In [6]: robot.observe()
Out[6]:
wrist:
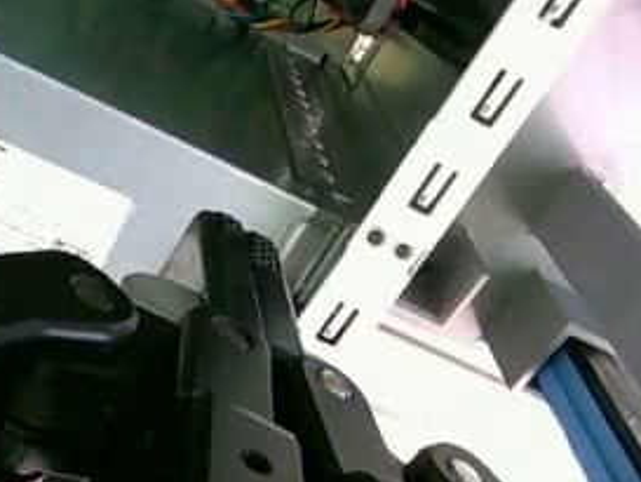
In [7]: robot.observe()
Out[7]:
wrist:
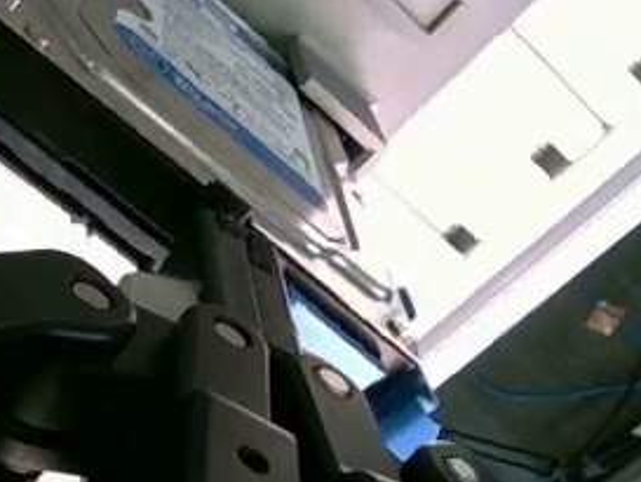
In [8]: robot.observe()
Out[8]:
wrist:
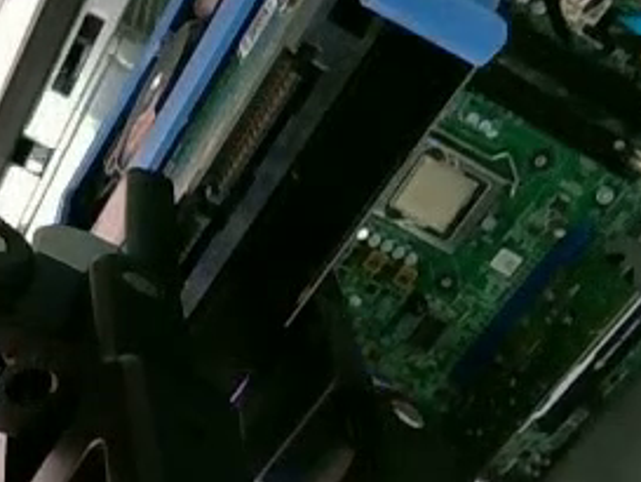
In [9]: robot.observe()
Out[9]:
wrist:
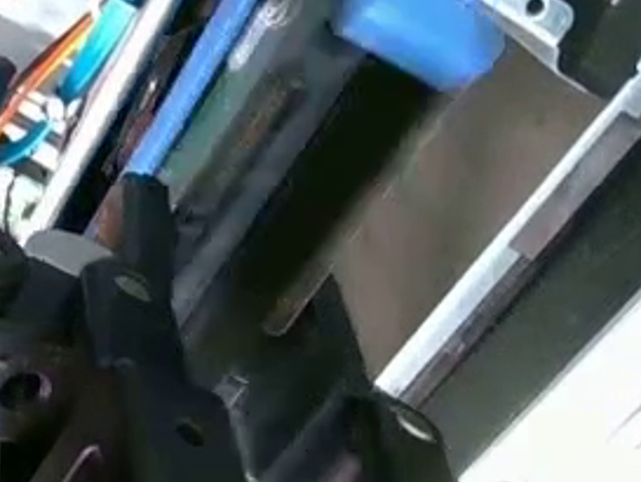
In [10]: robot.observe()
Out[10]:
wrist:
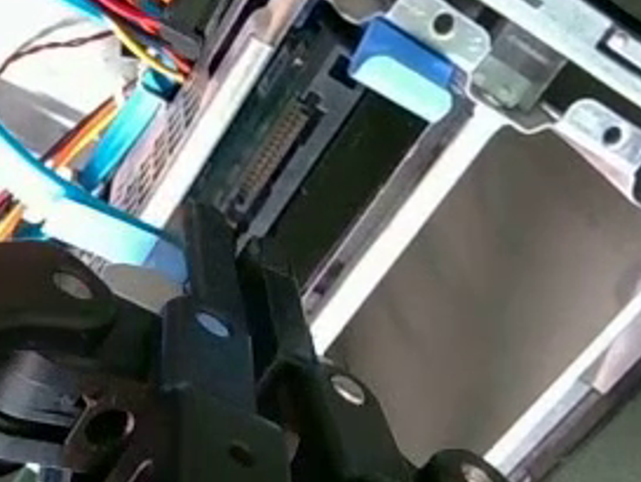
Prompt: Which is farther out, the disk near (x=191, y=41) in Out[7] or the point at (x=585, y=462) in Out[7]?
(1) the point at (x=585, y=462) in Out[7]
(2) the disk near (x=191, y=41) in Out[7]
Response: (1)

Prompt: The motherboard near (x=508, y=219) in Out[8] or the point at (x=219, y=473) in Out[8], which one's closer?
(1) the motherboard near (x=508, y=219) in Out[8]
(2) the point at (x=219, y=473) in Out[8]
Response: (2)

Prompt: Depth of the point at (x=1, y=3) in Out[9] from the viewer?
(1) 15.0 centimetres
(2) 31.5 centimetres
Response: (2)

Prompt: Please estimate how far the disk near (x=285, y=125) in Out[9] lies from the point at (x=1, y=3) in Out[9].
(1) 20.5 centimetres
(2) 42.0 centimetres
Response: (1)

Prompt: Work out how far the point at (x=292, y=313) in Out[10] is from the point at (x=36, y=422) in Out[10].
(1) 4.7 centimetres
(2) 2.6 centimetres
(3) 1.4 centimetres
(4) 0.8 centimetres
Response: (1)

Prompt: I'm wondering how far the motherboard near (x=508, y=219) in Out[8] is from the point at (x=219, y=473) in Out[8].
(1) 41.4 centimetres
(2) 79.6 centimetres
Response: (1)

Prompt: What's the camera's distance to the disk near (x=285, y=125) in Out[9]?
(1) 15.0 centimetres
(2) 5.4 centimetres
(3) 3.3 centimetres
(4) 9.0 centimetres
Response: (1)

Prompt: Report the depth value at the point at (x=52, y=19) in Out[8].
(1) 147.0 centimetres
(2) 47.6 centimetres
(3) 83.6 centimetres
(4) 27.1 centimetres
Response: (4)

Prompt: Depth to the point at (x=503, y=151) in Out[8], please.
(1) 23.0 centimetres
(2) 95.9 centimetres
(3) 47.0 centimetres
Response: (3)

